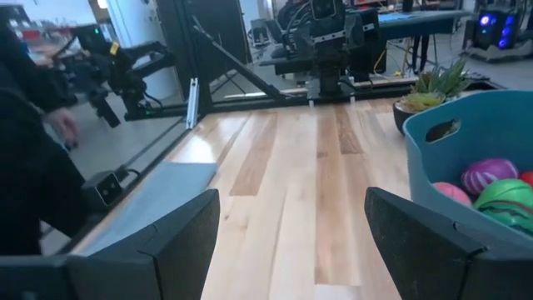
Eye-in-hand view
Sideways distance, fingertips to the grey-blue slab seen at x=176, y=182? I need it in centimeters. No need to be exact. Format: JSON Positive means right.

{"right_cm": -16}

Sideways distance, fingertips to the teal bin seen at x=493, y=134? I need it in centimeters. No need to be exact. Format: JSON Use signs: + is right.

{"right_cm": 27}

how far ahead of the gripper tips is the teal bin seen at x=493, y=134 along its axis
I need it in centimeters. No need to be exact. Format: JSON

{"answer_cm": 22}

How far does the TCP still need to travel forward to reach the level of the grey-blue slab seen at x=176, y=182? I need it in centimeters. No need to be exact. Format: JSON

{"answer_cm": 31}

